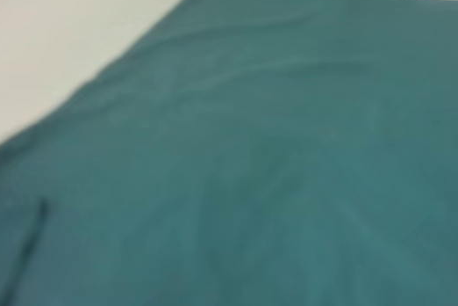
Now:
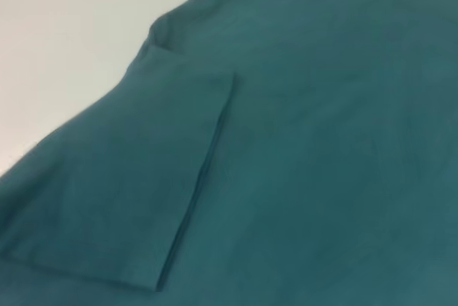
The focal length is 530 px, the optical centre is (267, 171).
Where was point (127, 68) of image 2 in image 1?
out of view
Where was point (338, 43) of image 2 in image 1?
[135, 151]
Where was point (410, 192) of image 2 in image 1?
[195, 282]
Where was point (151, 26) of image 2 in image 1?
out of view
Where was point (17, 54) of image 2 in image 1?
out of view
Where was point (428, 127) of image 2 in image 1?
[213, 218]
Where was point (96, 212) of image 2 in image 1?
out of view
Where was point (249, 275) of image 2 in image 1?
out of view
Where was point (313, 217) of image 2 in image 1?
out of view
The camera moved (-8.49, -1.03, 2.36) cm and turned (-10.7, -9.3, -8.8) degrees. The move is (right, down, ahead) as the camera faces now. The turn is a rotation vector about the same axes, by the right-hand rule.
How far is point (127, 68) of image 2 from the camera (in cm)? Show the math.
In image 1: out of view, so can't triangulate
Estimated depth ≈ 45.7 cm
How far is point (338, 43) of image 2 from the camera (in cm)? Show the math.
In image 1: (135, 151)
Lens distortion: small
Corrected for the turn = (135, 151) rotated by (10.7, 9.3, 8.8) degrees = (233, 38)
Parallax in x = 233 − 338 = -105 px
Pixels from centre = 233 − 267 = -34 px
Depth = (focal length × move right − pixels from centre × move ahead) ÷ parallax = (530 × (-8.49) − (-34) × 2.36) ÷ (-105) = (-4499.7 − (-80.24)) ÷ (-105) = -4419.46 ÷ (-105) = 42.1 cm
